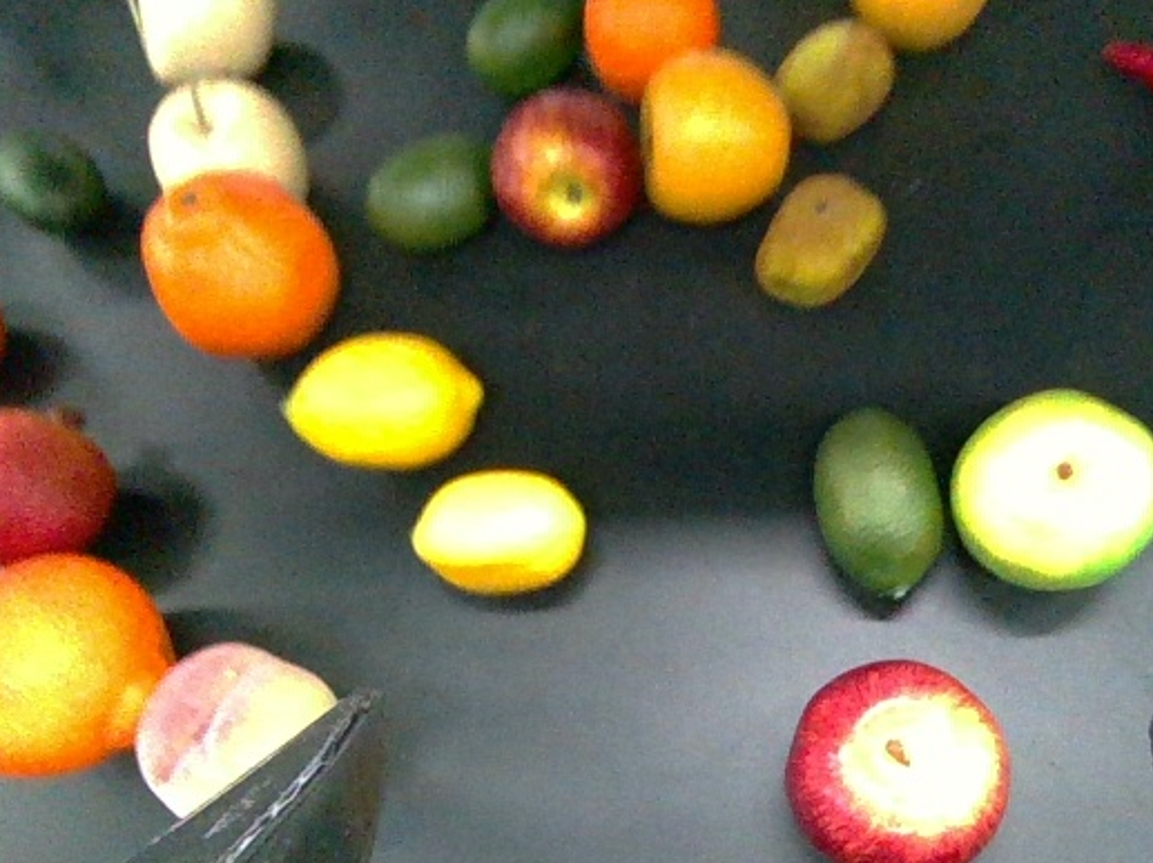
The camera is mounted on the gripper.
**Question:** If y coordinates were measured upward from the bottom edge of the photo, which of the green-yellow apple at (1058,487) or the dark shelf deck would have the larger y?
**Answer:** the green-yellow apple

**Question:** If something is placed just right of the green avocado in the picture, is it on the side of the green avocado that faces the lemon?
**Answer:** no

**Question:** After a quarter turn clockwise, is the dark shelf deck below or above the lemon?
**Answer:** below

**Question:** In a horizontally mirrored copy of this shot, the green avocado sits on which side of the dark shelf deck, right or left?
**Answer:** left

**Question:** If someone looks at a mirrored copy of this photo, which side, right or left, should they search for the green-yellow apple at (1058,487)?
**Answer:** left

